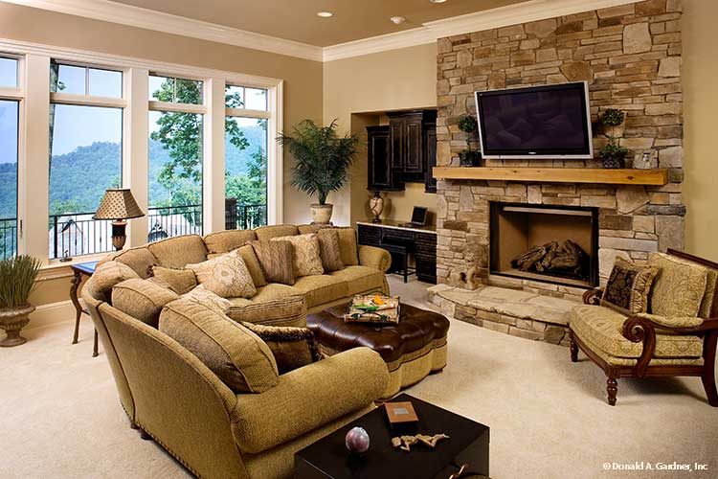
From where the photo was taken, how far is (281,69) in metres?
7.22

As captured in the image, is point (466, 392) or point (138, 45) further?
point (138, 45)

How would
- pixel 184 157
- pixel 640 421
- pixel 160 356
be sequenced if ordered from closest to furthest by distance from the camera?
1. pixel 160 356
2. pixel 640 421
3. pixel 184 157

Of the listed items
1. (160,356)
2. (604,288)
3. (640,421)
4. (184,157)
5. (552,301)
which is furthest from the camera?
(184,157)

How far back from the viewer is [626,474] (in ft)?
8.67

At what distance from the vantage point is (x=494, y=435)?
3.04 metres

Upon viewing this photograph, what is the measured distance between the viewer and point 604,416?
3.28 metres

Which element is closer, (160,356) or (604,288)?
(160,356)

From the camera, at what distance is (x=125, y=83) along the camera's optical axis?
5.71 meters

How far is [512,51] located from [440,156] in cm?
140

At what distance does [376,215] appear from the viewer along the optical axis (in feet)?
25.4

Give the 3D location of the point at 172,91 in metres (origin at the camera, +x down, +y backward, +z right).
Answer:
(-1.78, -6.17, -2.24)

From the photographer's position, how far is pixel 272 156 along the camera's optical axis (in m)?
7.33

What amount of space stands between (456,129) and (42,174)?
14.6 feet

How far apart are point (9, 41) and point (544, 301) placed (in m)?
5.75

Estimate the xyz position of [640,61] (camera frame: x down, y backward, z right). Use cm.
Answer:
(-163, -473, 260)

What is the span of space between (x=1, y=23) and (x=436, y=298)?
5.04m

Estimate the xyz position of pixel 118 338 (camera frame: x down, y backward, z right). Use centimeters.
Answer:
(53, -274, -129)

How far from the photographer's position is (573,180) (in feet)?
16.5

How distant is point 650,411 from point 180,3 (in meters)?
5.61

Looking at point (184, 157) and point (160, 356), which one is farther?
point (184, 157)

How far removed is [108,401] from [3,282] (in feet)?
6.23

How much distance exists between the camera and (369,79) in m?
7.31
